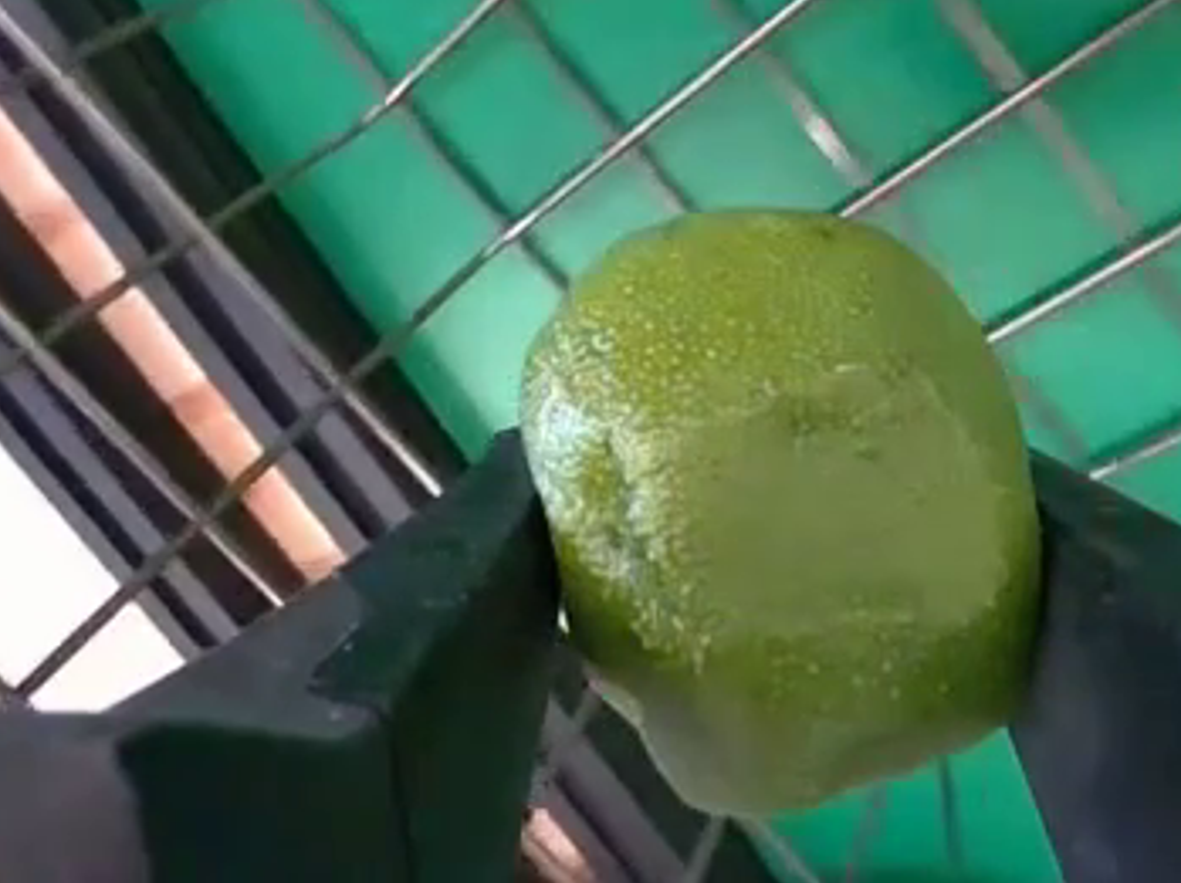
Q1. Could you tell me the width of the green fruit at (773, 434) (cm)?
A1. roughly 3.7 centimeters

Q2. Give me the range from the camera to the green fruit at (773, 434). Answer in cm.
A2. roughly 8.2 centimeters

